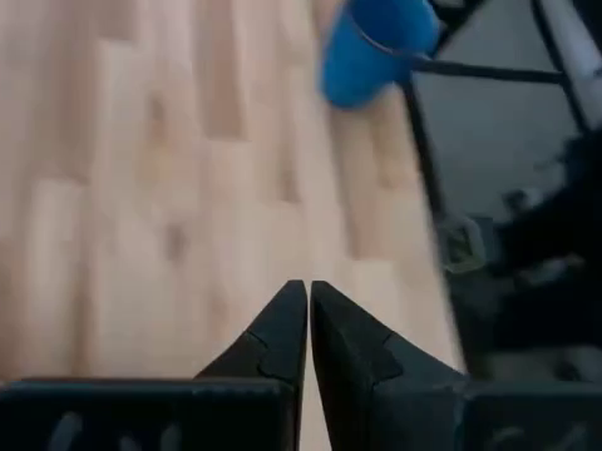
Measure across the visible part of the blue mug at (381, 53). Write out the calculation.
Real size ~ 9.1 cm
Edges: (325, 53), (427, 53)
Apparent size = 427 - 325 = 102 px
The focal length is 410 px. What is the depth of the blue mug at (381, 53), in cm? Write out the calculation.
Distance = focal length * real size / apparent size = 410 * 9.1 / 102 = 36.6 cm
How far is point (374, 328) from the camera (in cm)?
7.6
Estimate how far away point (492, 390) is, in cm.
3.5
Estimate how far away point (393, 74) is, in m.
0.36
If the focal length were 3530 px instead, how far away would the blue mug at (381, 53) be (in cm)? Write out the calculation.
Distance = focal length * real size / apparent size = 3530 * 9.1 / 102 = 314.9 cm
